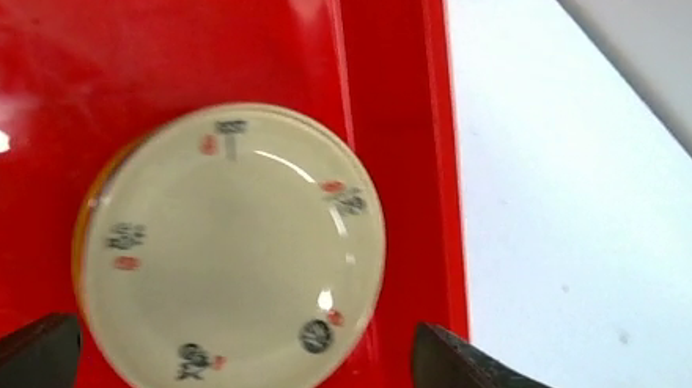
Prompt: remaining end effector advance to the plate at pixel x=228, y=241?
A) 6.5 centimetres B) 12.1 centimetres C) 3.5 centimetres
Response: B

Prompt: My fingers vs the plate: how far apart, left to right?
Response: Left by 1.3 centimetres.

